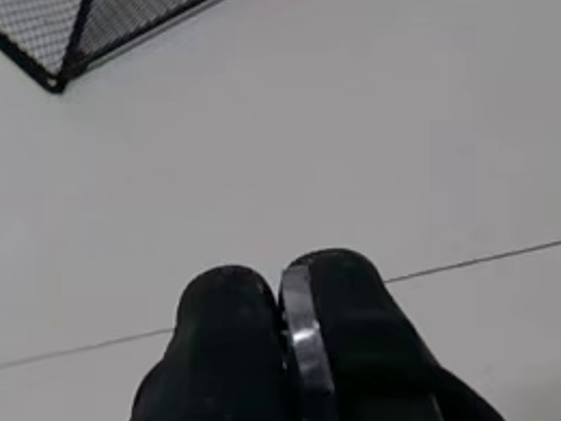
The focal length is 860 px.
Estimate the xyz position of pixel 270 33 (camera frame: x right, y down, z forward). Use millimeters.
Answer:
(-4, -67, 327)

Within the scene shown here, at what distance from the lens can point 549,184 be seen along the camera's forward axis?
222 millimetres

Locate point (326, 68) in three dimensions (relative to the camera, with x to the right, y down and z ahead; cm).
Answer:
(1.6, -4.9, 29.7)

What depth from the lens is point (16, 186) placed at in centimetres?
37.6

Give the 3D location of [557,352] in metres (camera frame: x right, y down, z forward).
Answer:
(0.061, 0.032, 0.195)

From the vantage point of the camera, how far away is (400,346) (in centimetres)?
7.4

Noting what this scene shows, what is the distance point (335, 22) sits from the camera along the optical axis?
308 millimetres

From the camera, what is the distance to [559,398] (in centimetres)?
18.9

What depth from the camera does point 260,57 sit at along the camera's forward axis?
1.058 feet

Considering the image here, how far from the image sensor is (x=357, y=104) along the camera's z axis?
278 mm

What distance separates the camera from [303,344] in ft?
0.252

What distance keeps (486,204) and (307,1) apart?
13.1cm

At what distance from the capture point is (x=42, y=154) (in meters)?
0.379

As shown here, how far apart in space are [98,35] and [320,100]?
16.0cm
